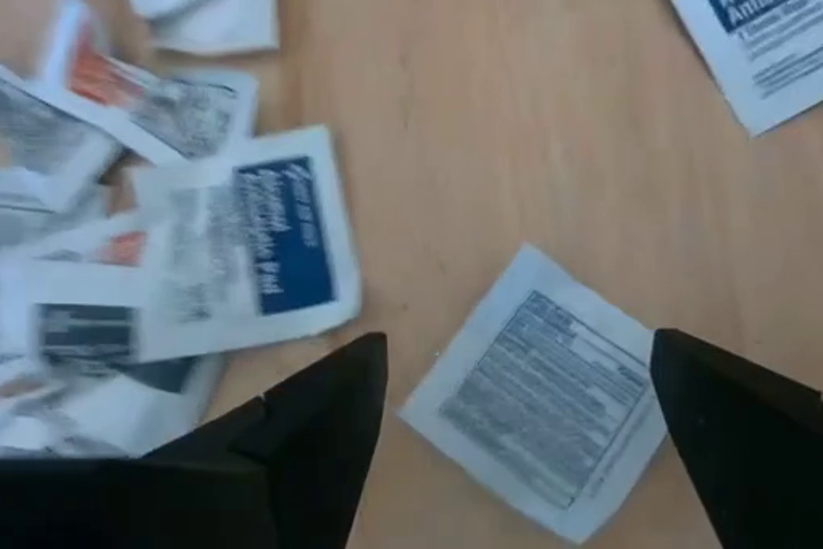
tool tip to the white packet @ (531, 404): 2 centimetres
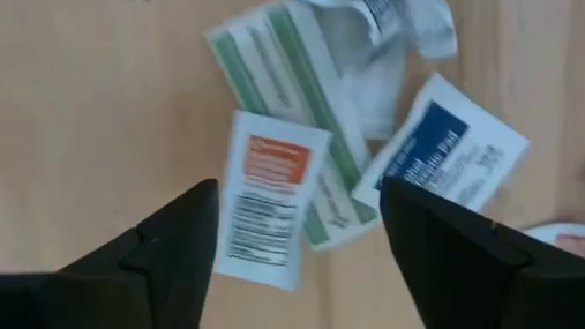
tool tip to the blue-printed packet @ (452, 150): 6 centimetres
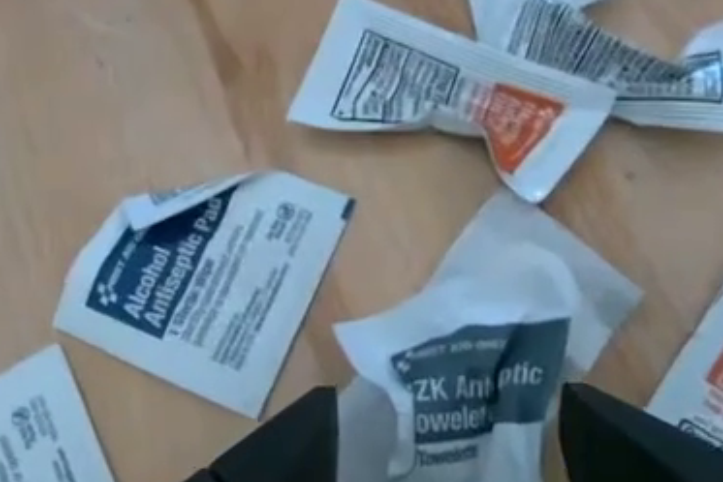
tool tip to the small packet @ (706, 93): 8 centimetres
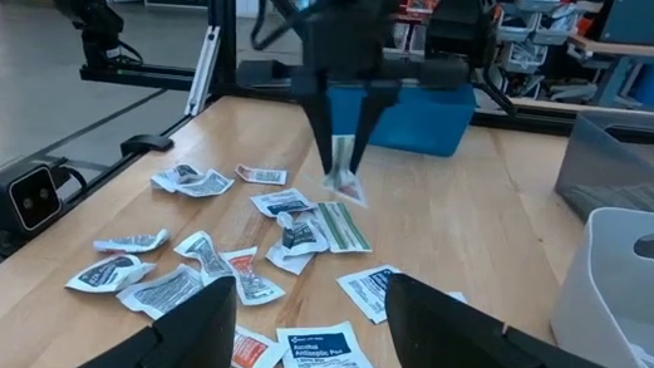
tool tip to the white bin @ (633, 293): 28 centimetres
